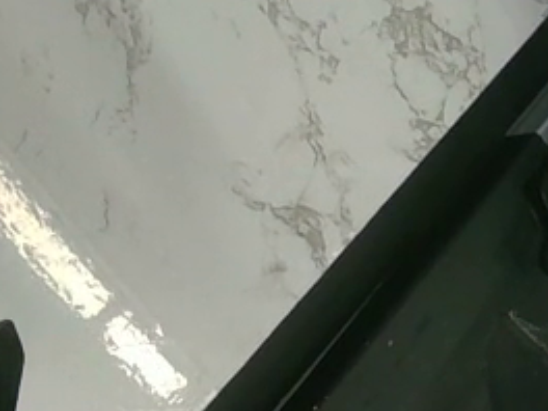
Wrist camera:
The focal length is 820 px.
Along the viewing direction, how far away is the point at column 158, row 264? 28.1 centimetres
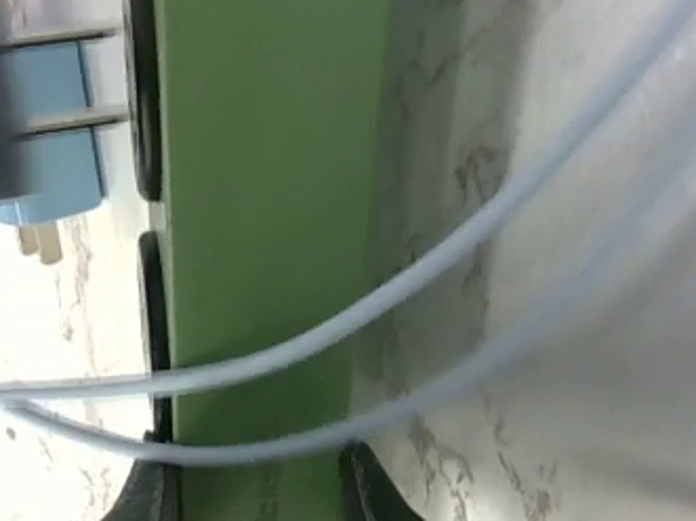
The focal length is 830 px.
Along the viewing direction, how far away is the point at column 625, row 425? 12.3 centimetres
